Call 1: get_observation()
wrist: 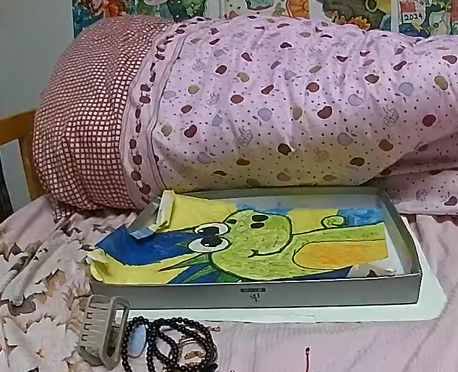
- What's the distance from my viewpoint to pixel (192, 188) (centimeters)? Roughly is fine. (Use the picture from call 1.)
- about 60cm
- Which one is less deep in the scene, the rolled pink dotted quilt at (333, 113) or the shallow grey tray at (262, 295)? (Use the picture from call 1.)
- the shallow grey tray
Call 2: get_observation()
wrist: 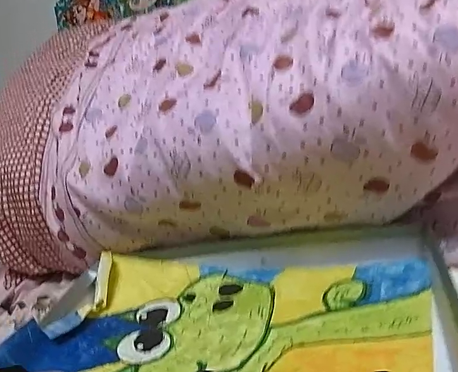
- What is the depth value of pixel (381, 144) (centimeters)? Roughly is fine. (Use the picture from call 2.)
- about 25cm
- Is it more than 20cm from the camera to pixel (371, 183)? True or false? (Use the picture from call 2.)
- true
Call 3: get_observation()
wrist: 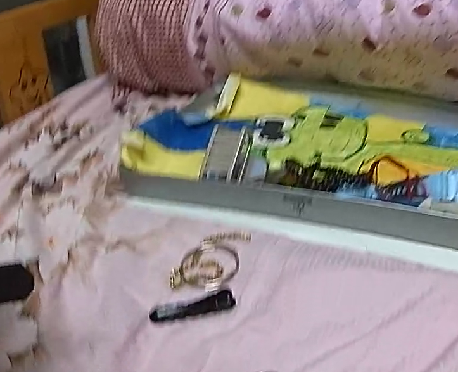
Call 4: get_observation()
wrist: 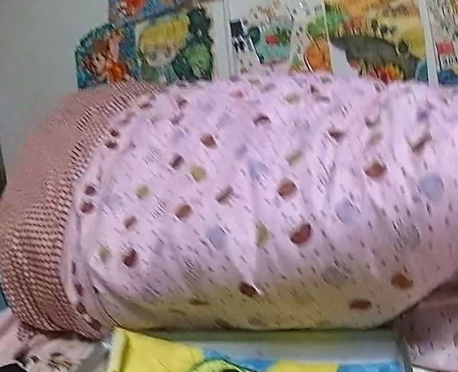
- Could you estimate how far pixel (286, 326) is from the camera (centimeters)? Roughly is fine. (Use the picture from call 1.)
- about 33cm
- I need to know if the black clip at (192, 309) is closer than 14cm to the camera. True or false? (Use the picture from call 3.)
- false
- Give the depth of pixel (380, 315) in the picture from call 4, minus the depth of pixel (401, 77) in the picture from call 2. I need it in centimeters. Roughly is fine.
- 9cm
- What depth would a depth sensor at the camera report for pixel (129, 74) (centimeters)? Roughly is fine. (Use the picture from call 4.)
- about 118cm
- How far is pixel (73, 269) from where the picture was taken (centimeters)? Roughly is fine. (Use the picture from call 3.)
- about 29cm
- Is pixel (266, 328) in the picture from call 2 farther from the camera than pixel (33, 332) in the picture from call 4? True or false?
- false
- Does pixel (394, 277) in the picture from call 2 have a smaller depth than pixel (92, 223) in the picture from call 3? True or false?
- true
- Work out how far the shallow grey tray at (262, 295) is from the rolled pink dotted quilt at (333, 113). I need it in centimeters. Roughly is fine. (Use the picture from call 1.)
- about 26cm
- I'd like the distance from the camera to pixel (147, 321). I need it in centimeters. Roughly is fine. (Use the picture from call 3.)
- about 24cm
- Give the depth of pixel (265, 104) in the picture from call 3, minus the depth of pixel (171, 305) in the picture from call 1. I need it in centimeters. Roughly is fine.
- 14cm
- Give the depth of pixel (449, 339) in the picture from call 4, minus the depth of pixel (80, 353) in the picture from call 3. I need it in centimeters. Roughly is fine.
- 10cm
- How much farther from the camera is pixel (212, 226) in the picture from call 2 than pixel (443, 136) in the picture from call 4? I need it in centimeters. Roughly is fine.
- 9cm
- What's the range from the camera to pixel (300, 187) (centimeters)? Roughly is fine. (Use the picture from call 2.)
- about 29cm
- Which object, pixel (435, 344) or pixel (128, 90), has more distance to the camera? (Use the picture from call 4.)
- pixel (128, 90)
